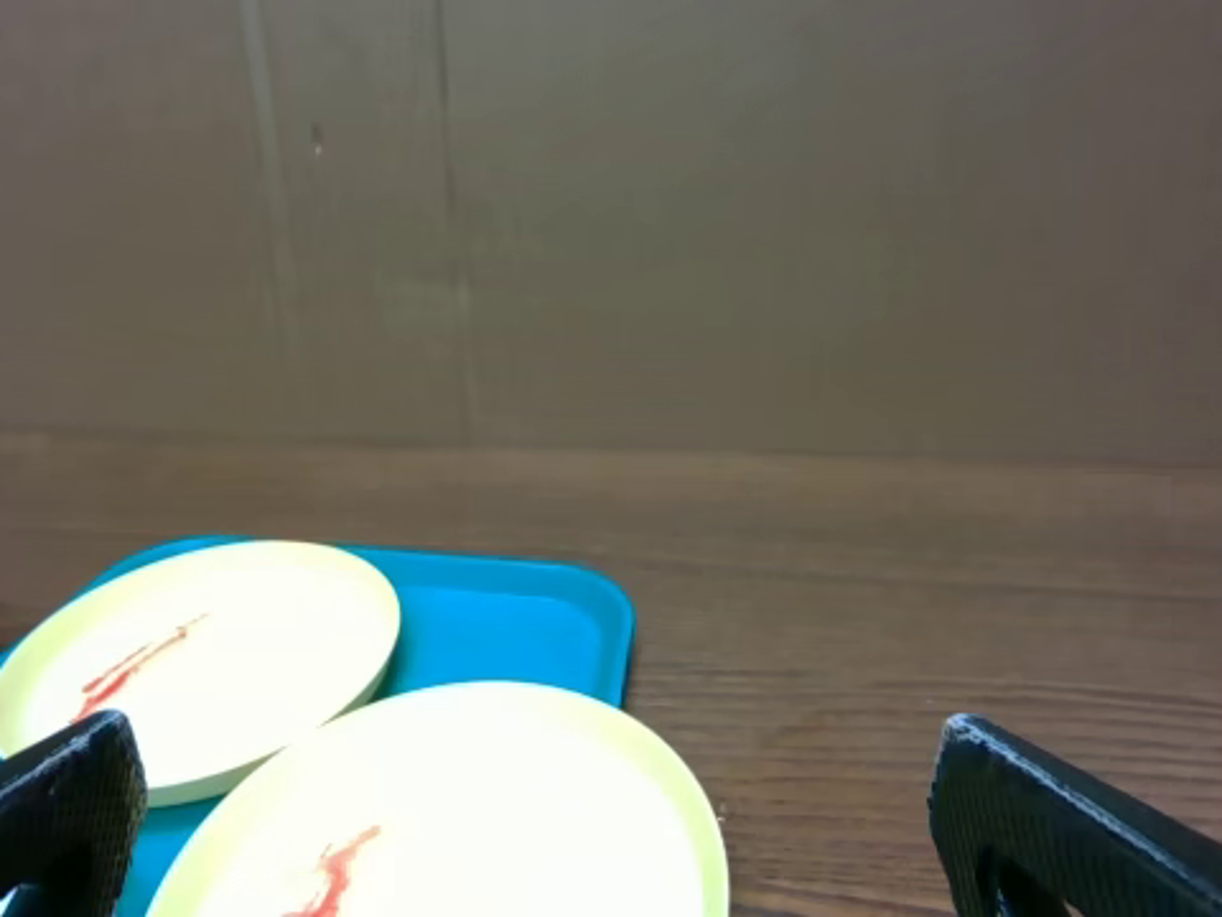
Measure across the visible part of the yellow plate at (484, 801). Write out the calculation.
Physical size ~ 17.3 cm
Opposite edges: (225, 799), (706, 799)
Size in the image = 706 - 225 = 481 px
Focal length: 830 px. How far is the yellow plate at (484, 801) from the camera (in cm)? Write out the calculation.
Distance = focal length * physical size / size in the image = 830 * 17.3 / 481 = 29.9 cm
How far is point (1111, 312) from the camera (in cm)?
52.4
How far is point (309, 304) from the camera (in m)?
0.635
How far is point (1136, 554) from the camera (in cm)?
45.5
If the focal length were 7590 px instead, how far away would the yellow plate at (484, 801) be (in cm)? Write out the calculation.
Distance = focal length * physical size / size in the image = 7590 * 17.3 / 481 = 273.0 cm
